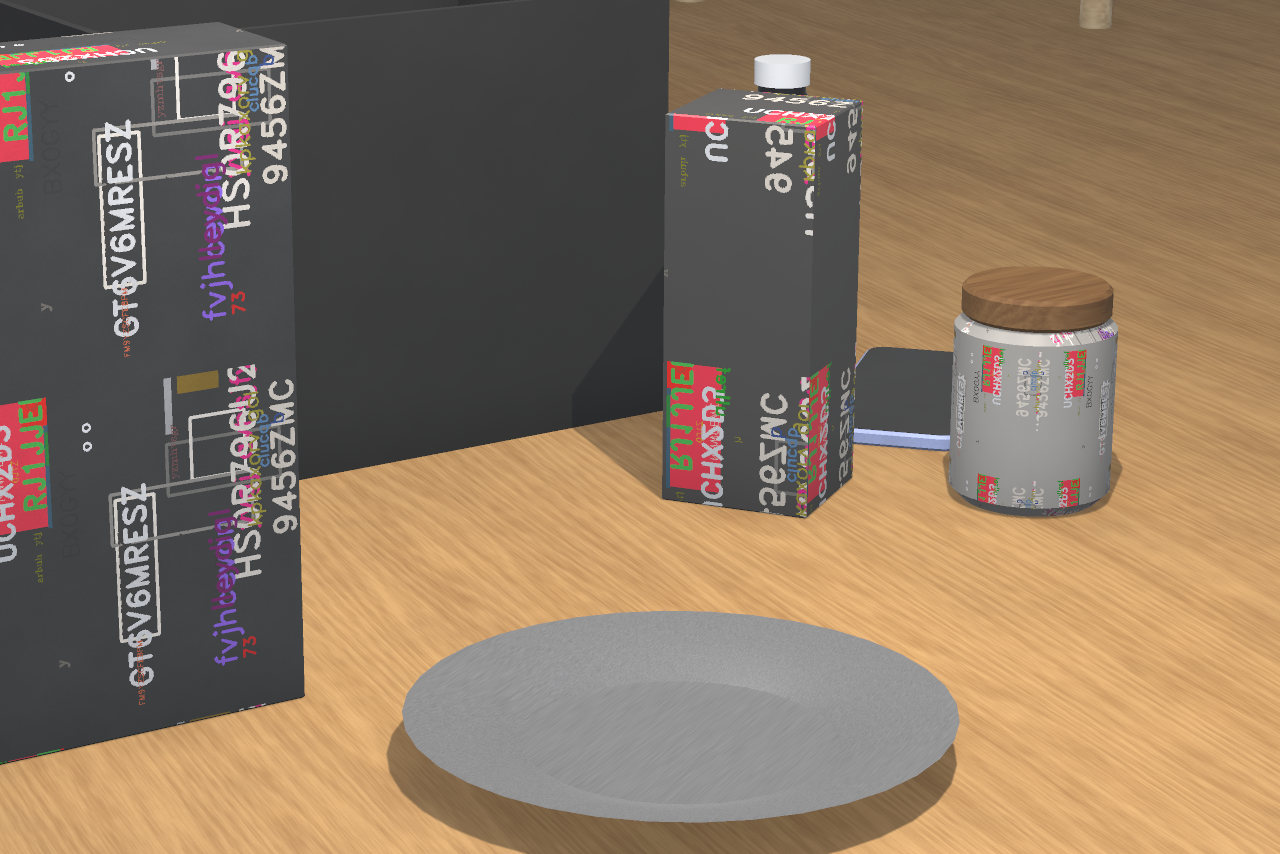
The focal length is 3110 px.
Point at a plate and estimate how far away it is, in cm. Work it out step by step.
Pixel: (680, 716)
Endpoints: (403, 717), (958, 717)
Size in the image = 958 − 403 = 555 px
True size ≈ 20.8 cm
Depth = focal length × true size ÷ size in the image = 3110 × 20.8 ÷ 555 = 116.6 cm
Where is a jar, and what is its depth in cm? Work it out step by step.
Pixel: (1033, 391)
Endpoints: (1028, 515), (1038, 266)
Size in the image = √((1038 − 1028)² + (515 − 266)²) = 249 px
True size ≈ 11.9 cm
Depth = focal length × true size ÷ size in the image = 3110 × 11.9 ÷ 249 = 148.6 cm
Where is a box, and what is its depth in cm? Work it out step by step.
Pixel: (760, 299)
Endpoints: (753, 511), (764, 92)
Size in the image = √((764 − 753)² + (511 − 92)²) = 419 px
True size ≈ 19.5 cm
Depth = focal length × true size ÷ size in the image = 3110 × 19.5 ÷ 419 = 144.7 cm
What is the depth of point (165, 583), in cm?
118.1
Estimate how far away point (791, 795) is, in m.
1.115
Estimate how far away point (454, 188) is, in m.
1.503
